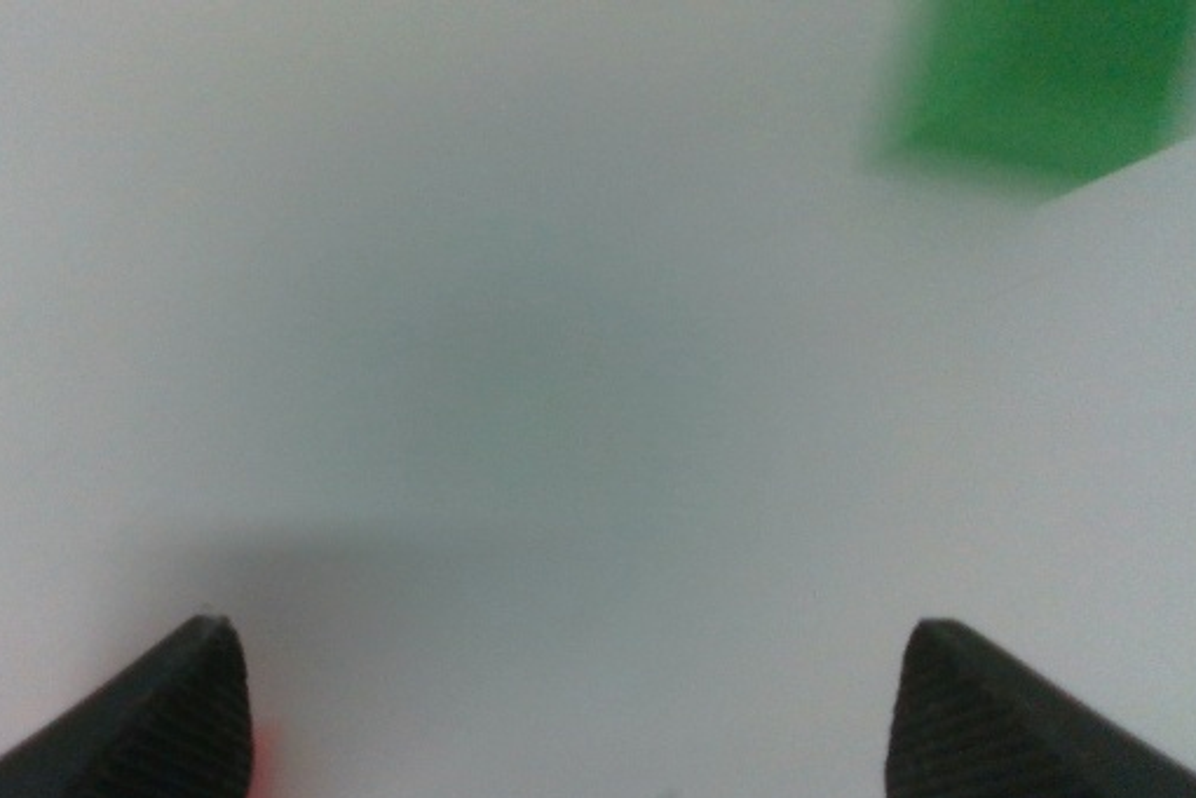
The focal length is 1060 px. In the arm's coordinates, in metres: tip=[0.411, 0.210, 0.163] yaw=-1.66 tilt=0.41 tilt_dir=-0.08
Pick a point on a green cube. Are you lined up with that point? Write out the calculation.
Green cube: pixel (1042, 95)
Where the gripper would land: (538, 575)
Error right in the image: about 0.107 m
Error up in the image: about 0.107 m
Image right, in the arm's axes = (cos(yaw), sin(yaw)) = (cos(-1.66), sin(-1.66)) = (-0.089, -0.996)
Image up, in the arm's axes = (-sin(yaw), cos(yaw)) = (0.996, -0.089)
Move = error right * image right + error up * image up = 0.107 * (-0.089, -0.996) + 0.107 * (0.996, -0.089) = (0.097, -0.116) m
Target = tip + move = (0.411, 0.210) + (0.097, -0.116) = (0.508, 0.094) m
Distance to move = sqrt(0.097^2 + (-0.116)^2) = 0.151 m
Lined up (within 0.02 m)? 0.151 >= 0.02, so no
